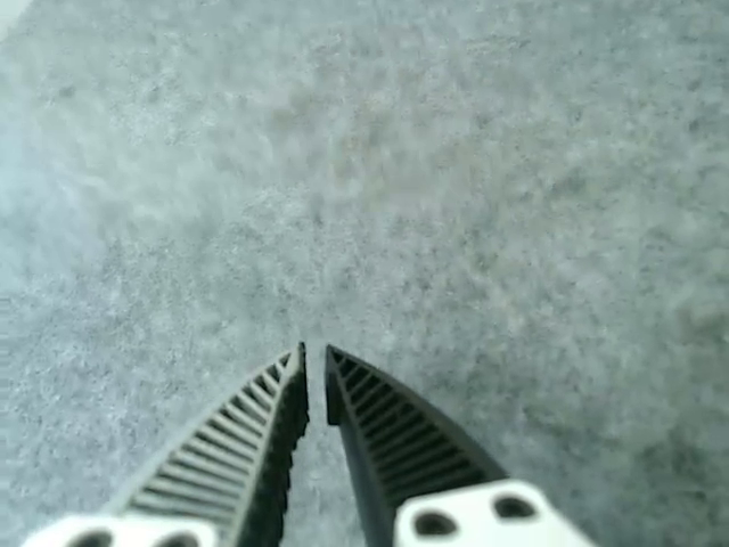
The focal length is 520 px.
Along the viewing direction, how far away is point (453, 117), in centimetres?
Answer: Close to 19.8 cm.
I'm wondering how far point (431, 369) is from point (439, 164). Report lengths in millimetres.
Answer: My estimate is 76 mm.
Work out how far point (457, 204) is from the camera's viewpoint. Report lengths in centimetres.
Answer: It's 18.6 cm away.
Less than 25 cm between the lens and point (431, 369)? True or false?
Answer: true
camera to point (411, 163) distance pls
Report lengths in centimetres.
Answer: Approximately 19.6 cm.
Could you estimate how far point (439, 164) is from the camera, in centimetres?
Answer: About 19.3 cm from the camera.
